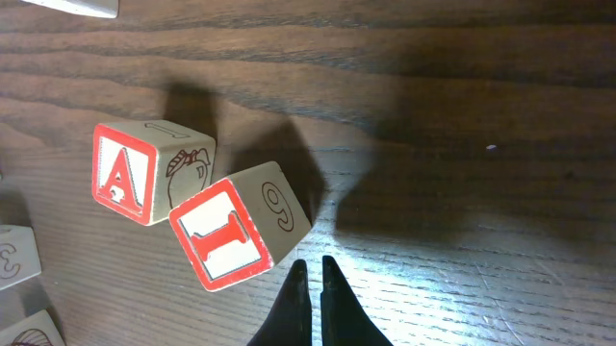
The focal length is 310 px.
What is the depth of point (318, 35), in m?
0.10
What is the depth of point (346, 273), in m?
0.11
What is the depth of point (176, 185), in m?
0.11
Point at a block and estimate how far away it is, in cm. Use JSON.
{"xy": [152, 158], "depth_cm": 9.8}
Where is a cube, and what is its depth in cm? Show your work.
Location: (20, 262)
Endpoints: (20, 226), (20, 282)
Size in the image = 282 - 226 = 56 px
Physical size: about 3.2 cm
Depth = focal length * physical size / size in the image = 310 * 3.2 / 56 = 17.7 cm
